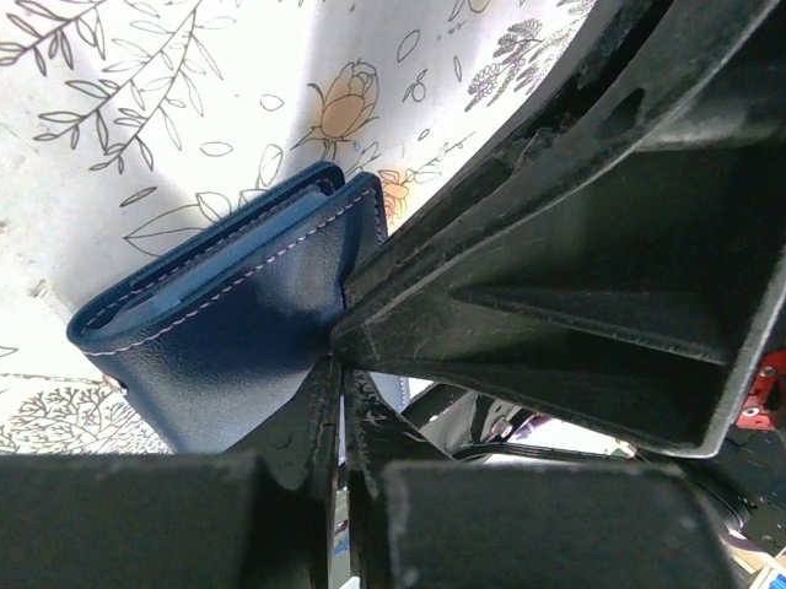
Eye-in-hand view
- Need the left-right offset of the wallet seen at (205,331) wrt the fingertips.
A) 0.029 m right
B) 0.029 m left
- B
